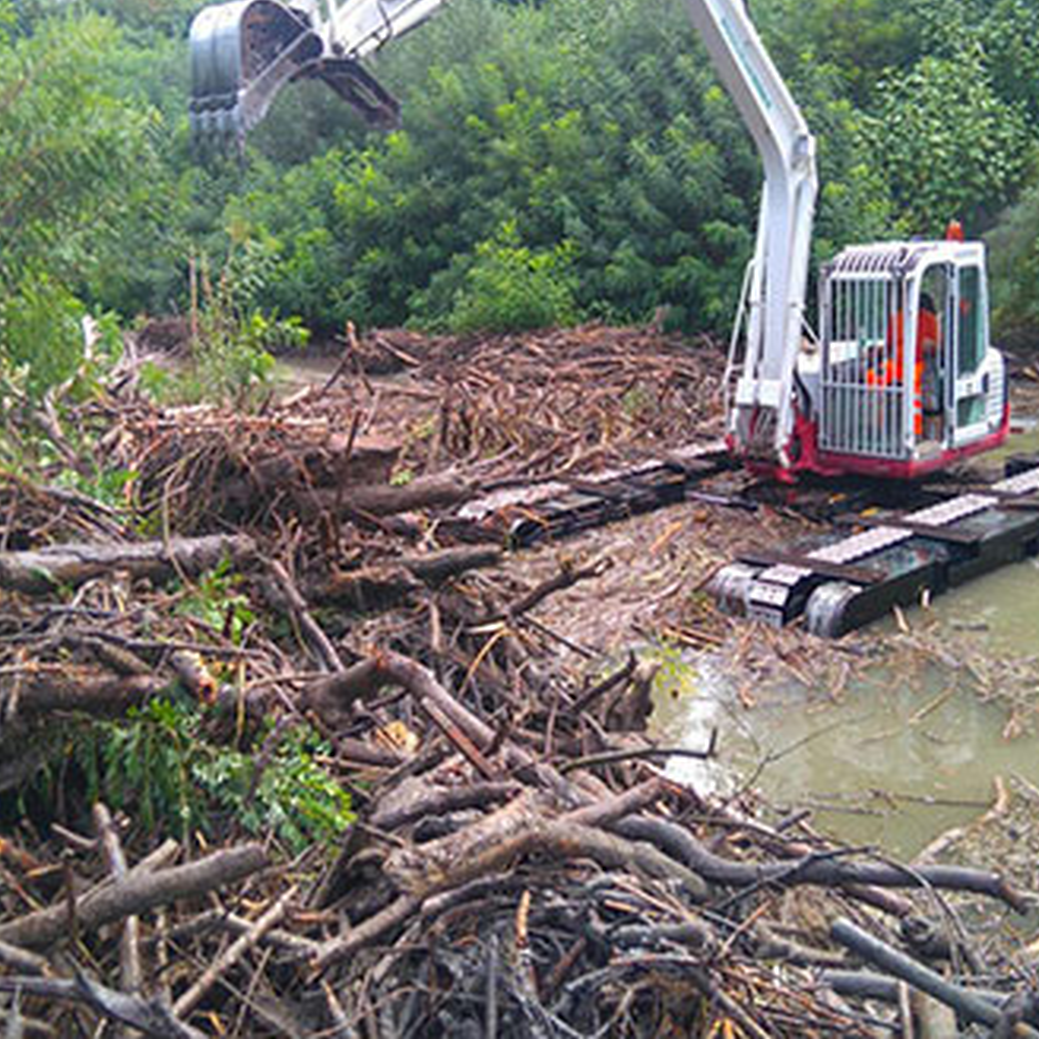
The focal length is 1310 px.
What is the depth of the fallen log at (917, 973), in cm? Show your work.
Edges: (830, 927), (1001, 1022)
Real span ≈ 43.8 cm
Apparent span = √((1001 − 830)² + (1022 − 927)²) = 196 px
Distance from the camera = focal length × real span ÷ apparent span = 1310 × 43.8 ÷ 196 = 292.7 cm
